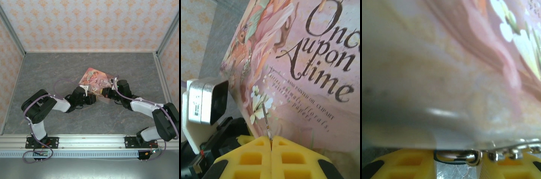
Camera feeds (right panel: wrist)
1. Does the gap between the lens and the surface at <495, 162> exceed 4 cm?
yes
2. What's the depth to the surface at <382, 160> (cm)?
It's roughly 6.5 cm from the lens.
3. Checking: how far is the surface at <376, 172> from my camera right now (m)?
Close to 0.057 m.
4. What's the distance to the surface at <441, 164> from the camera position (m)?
0.108 m or so.
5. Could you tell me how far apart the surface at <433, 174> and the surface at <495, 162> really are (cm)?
About 3.0 cm, straight-line.
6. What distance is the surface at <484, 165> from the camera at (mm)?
Around 67 mm.
